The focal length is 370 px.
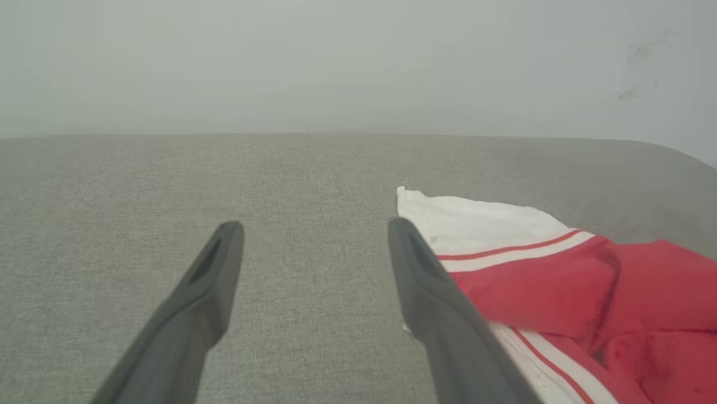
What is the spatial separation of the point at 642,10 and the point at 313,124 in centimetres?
61.8

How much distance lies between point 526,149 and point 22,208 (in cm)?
55.0

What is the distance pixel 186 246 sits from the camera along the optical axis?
0.871 ft

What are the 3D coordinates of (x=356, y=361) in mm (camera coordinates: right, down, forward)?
(-2, 95, 216)

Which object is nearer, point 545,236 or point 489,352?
point 489,352

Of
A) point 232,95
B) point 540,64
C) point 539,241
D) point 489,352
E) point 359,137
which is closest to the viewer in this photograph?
point 489,352

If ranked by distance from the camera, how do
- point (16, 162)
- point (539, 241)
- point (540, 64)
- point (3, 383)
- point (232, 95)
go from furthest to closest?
point (540, 64) → point (232, 95) → point (16, 162) → point (539, 241) → point (3, 383)

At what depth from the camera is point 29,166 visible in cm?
32.9

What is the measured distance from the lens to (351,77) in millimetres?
613

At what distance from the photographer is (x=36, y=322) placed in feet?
0.660

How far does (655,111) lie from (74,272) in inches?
40.90

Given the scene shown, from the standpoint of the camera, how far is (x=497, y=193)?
1.255 feet

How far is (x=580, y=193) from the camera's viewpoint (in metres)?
0.409

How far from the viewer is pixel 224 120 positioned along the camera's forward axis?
607mm

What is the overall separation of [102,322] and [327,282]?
0.143m

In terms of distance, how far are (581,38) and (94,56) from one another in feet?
2.651

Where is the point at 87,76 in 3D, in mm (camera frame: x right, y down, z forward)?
(-413, -192, 518)

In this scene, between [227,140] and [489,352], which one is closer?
[489,352]

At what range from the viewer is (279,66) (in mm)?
576

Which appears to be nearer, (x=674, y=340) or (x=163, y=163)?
(x=674, y=340)

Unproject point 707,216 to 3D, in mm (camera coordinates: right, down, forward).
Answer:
(391, 16, 418)

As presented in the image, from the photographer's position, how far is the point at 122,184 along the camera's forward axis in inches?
12.47

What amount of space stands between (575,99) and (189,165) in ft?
2.389
